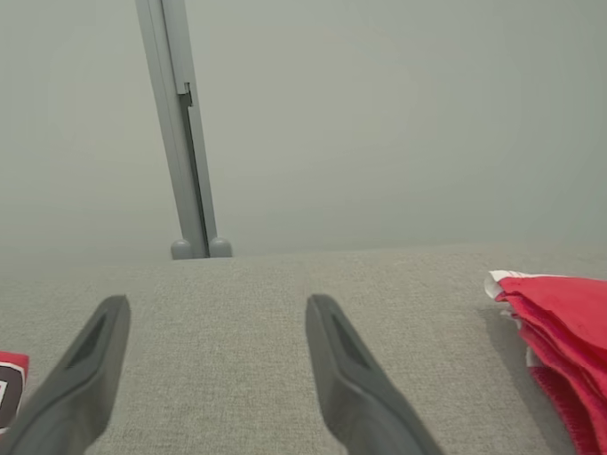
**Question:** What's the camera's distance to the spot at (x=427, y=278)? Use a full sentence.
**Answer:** The camera sees the spot at (x=427, y=278) at a depth of 40.2 cm.

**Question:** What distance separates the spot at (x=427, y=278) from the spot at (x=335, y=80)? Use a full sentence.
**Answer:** Taking depth into account, the spot at (x=427, y=278) and the spot at (x=335, y=80) are 38.6 cm apart.

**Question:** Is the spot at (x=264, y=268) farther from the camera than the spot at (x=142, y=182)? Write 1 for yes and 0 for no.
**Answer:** 0

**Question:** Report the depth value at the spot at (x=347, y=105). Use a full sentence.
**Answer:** The z-distance from the camera to the spot at (x=347, y=105) is 70.0 cm.

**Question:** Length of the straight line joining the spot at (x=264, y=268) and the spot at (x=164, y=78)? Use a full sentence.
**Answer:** The Euclidean distance from the spot at (x=264, y=268) to the spot at (x=164, y=78) measures 40.7 cm.

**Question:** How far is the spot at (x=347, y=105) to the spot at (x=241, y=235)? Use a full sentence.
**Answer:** The spot at (x=347, y=105) and the spot at (x=241, y=235) are 27.4 cm apart.

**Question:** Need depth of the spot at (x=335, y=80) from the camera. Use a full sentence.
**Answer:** The distance between the lens and the spot at (x=335, y=80) is 68.3 cm.

